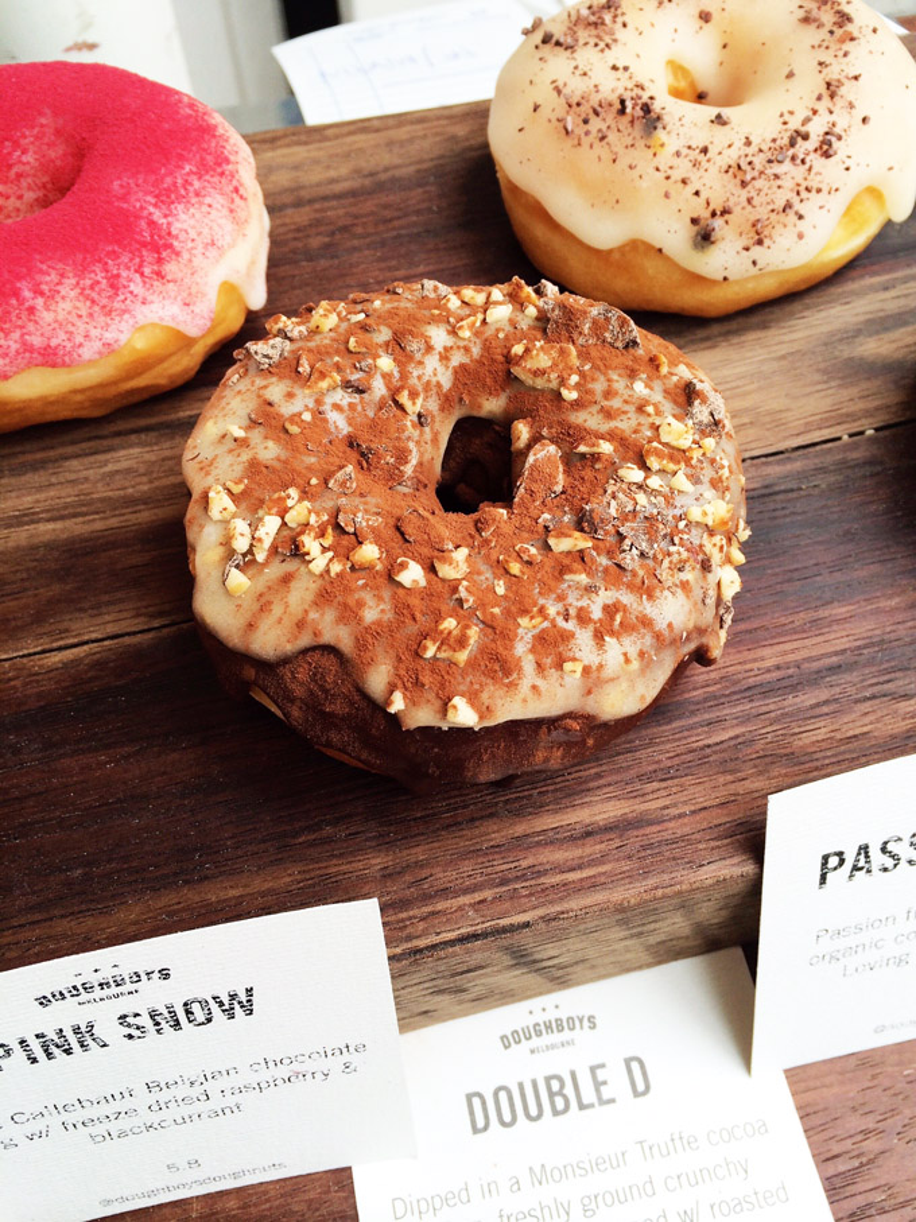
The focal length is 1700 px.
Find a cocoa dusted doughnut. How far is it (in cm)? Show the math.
Location: (462, 526)
Endpoints: (187, 538), (741, 513)
Size in pixels = √((741 − 187)² + (538 − 513)²) = 555 px
Actual size ≈ 9.3 cm
Distance = focal length × actual size ÷ size in pixels = 1700 × 9.3 ÷ 555 = 28.5 cm
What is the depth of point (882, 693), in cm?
30.9
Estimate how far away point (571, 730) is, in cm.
27.6
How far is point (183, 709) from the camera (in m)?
0.31
